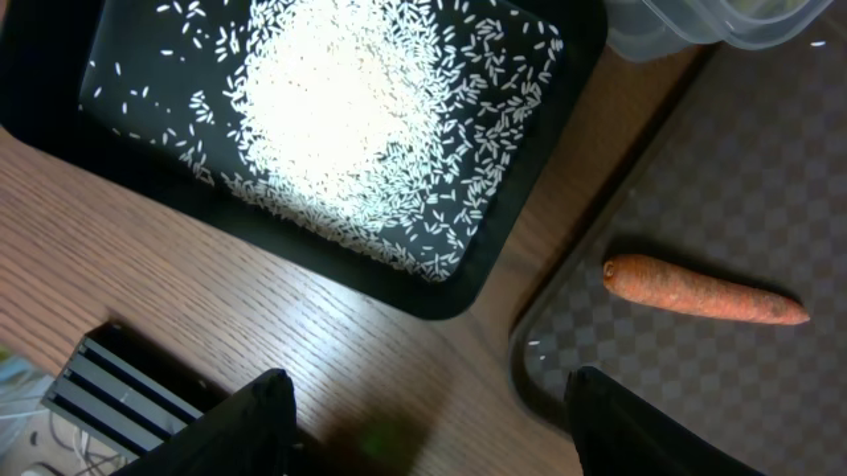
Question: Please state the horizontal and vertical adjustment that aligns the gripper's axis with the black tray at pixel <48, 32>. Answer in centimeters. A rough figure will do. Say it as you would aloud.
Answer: Left: twenty centimetres, up: seven centimetres

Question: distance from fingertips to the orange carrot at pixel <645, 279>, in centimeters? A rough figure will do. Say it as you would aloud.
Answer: Nineteen centimetres

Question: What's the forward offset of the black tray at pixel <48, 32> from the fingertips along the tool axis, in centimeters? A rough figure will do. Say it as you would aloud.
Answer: Eighteen centimetres

